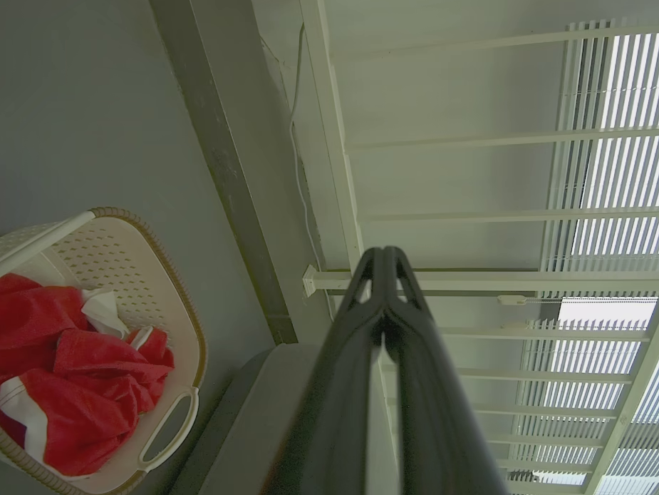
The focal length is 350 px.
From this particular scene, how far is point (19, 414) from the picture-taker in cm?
34.3

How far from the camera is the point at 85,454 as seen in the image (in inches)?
15.08

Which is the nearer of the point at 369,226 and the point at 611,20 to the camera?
the point at 611,20

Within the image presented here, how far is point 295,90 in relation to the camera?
0.905 metres

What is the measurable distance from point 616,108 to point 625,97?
0.025 meters

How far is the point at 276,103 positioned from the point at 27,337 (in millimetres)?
699

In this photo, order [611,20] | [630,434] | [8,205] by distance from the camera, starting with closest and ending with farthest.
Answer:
1. [8,205]
2. [611,20]
3. [630,434]

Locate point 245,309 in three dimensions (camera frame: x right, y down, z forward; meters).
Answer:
(-0.199, 0.148, 0.859)

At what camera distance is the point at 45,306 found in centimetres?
39.4

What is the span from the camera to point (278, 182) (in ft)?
2.896

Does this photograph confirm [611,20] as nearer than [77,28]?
No

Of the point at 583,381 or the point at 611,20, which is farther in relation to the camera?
the point at 583,381

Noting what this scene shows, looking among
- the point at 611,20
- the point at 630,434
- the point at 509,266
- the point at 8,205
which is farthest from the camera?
the point at 630,434

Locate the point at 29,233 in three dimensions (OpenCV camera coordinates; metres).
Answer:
(-0.280, -0.013, 0.344)

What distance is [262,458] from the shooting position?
1.835 feet

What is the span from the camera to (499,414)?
118.9 centimetres

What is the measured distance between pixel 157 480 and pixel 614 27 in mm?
1135

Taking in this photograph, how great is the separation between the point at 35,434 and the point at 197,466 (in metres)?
0.303

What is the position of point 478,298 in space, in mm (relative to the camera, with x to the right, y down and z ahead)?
(485, 166, 1092)

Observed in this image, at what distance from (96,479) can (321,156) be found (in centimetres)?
85.8

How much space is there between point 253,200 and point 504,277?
658mm

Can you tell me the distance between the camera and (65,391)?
37.7cm

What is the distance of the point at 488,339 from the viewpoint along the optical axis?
1.062 meters
